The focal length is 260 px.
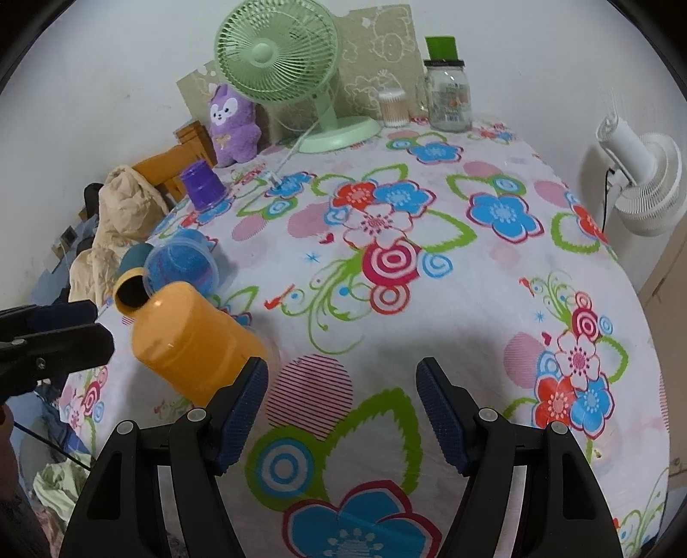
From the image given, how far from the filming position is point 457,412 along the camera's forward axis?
0.242 ft

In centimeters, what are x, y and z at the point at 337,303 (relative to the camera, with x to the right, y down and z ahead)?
(-0.3, 0.7, 19.8)

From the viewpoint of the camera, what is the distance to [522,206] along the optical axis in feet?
0.711

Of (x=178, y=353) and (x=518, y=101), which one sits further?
(x=518, y=101)

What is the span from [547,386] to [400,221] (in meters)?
0.189

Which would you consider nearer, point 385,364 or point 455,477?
point 455,477

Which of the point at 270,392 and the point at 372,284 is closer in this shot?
the point at 270,392

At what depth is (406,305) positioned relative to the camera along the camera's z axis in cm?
18.1

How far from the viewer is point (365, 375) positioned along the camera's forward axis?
0.157m

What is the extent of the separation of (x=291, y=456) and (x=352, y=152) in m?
0.419

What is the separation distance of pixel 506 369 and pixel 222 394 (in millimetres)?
151

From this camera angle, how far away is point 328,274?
0.722ft

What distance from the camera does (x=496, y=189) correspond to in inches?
9.58

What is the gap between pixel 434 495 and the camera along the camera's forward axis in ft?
0.330

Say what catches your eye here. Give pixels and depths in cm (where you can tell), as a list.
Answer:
- white floor fan [644,180]
- table [493,300]: 16.3 cm
- beige panel [386,38]

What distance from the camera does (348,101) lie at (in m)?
0.476

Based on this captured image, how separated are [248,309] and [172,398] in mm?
106

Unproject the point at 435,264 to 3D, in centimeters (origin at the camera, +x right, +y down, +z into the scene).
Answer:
(7.4, -2.3, 19.7)
